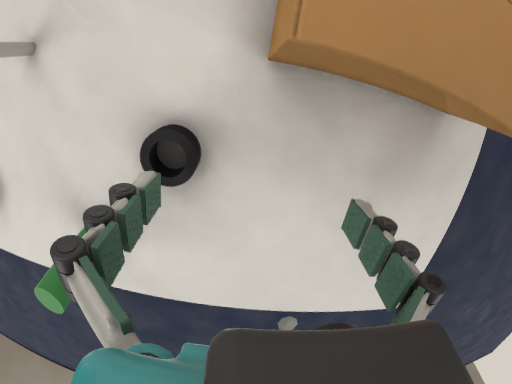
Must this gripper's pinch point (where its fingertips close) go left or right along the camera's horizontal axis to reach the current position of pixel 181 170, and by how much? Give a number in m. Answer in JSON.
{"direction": "left", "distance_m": 0.052}

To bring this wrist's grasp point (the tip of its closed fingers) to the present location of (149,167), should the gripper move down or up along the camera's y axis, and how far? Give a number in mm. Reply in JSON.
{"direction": "up", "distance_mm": 22}

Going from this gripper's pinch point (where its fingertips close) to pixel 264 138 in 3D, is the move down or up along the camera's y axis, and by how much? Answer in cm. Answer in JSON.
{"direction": "up", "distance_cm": 4.2}

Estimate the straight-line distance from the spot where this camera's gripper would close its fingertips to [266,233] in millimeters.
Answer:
60

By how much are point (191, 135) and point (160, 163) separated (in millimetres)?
33

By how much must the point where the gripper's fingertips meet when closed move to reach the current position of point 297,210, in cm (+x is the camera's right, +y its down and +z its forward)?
(3.2, 0.8, 4.4)

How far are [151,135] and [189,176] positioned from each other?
0.037 metres

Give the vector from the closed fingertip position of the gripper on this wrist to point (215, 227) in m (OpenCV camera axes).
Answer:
(-0.033, 0.022, 0.049)

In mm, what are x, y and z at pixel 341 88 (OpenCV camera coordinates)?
(58, -70, 153)

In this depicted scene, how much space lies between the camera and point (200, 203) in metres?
0.189

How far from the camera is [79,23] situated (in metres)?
0.122

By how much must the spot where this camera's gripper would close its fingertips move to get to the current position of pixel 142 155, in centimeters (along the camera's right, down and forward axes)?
(-7.6, -3.0, 0.4)

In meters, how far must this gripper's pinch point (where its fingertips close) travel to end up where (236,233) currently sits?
0.061

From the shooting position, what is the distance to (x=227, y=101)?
0.513 feet

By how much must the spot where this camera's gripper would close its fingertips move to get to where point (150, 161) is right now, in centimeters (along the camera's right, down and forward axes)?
(-7.1, -2.6, 0.8)

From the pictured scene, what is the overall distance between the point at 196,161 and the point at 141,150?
0.038m

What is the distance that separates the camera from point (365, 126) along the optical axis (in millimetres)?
165

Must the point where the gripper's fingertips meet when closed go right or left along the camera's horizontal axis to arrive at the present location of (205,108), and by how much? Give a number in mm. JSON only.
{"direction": "left", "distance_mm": 34}

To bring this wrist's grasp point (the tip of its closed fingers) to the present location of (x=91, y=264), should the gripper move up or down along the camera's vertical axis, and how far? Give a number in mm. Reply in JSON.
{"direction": "down", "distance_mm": 17}

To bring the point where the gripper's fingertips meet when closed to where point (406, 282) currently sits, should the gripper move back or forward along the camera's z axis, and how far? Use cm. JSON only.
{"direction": "back", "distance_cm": 6.2}
